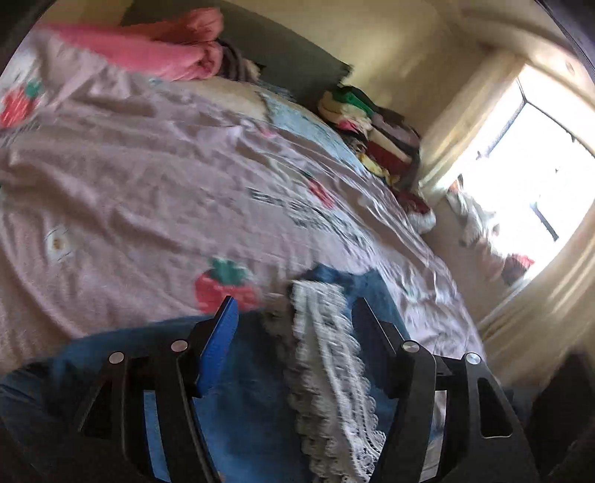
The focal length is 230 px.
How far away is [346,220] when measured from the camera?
0.413m

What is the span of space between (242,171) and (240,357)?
0.255m

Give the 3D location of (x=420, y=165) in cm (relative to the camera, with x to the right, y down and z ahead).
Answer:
(112.3, -71.7, 174.0)

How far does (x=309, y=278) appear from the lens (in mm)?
217

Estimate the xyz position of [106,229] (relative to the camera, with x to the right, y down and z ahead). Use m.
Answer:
(-0.155, -0.013, 0.139)

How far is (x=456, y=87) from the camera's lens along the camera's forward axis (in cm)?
150.7

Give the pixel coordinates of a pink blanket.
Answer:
[156, 48]

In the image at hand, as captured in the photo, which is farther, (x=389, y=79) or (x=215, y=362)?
(x=389, y=79)

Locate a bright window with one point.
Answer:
(539, 167)

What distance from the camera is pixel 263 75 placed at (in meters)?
1.506

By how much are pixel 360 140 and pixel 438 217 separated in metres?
0.929

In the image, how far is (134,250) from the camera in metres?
0.148

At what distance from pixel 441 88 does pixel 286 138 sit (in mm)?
2440

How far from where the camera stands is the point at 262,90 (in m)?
1.251

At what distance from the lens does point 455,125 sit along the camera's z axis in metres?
1.449

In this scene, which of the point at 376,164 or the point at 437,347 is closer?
the point at 437,347

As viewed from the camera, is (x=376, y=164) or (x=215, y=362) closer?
(x=215, y=362)

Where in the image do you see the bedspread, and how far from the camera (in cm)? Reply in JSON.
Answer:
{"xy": [149, 186], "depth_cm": 19.2}

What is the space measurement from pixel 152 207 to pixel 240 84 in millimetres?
1263

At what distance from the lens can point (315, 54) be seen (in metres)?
1.480

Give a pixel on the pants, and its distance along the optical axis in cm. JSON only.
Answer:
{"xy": [253, 405], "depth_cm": 11.4}
